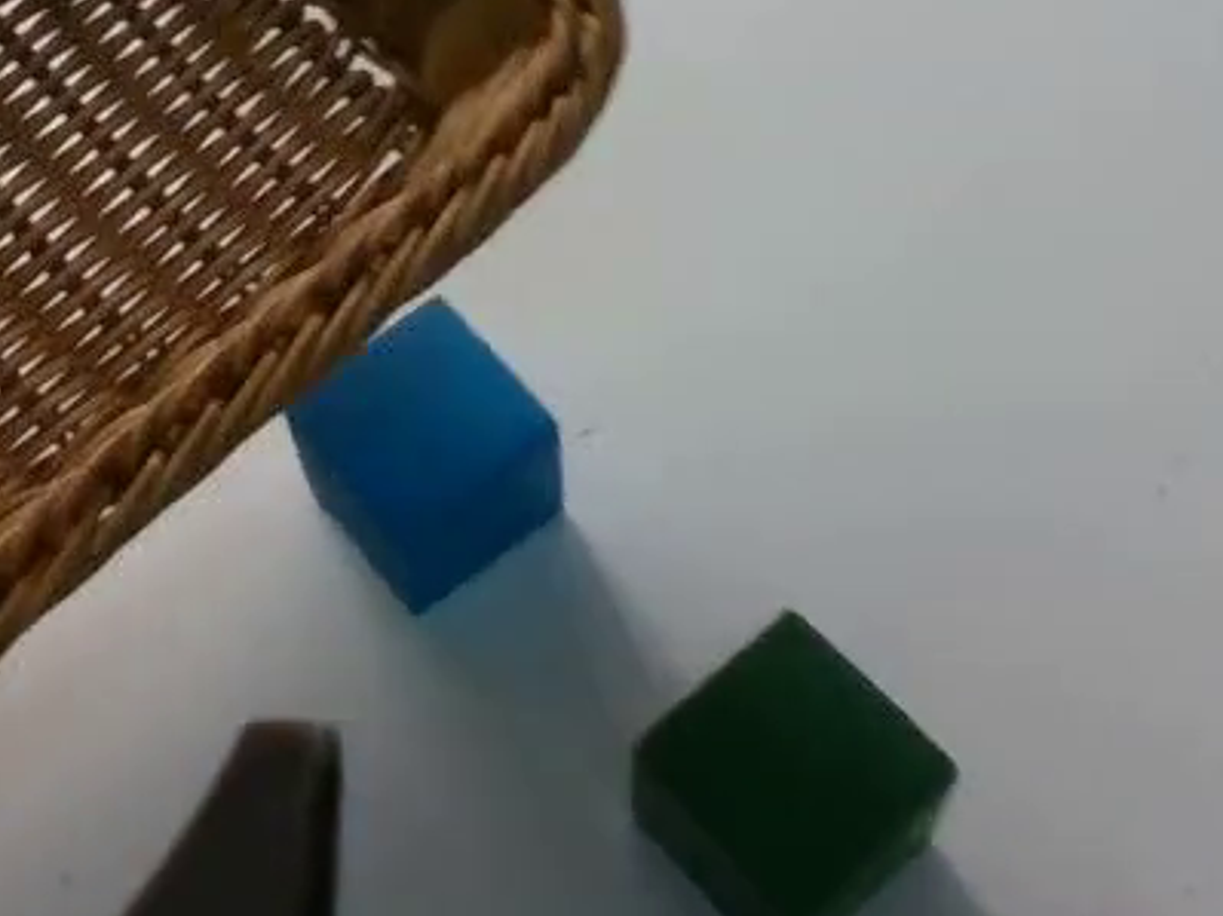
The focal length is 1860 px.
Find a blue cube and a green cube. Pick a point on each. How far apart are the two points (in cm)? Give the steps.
Blue cube: pixel (427, 445), depth ≈ 45.0 cm
Green cube: pixel (789, 782), depth ≈ 40.1 cm
Gap in the image plane ≈ 10.4 cm
Depth gap = 45.0 - 40.1 = 4.9 cm
Straight-line distance = √(gap in the image plane² + depth gap²) = √(10.4² + 4.9²) = 11.5 cm
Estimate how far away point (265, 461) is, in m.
0.512
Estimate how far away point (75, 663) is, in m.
0.485
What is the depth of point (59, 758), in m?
0.471
